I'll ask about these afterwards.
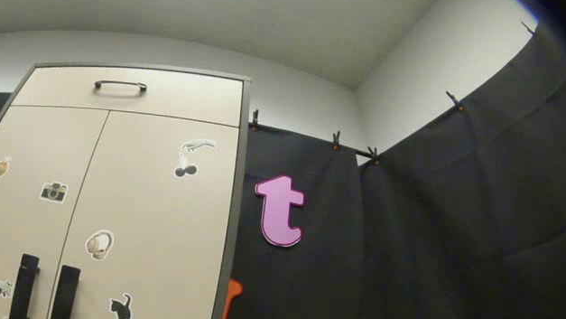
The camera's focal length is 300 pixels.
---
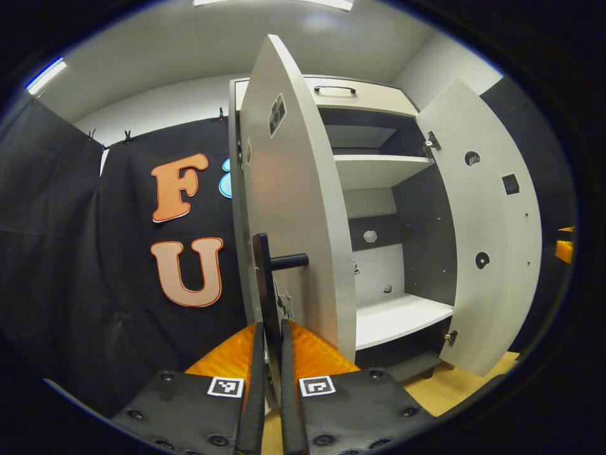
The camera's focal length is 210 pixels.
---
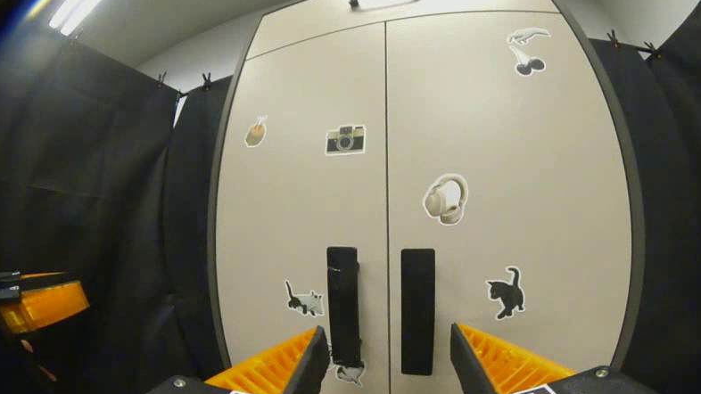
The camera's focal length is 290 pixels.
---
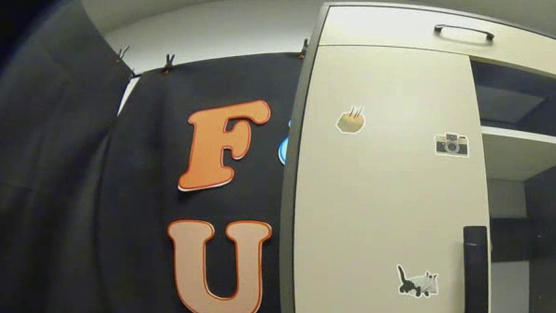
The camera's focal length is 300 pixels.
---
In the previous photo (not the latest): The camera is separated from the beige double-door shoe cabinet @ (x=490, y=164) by 252 millimeters.
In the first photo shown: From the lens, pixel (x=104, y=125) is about 461 millimeters away.
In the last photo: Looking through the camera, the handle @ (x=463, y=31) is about 465 millimeters away.
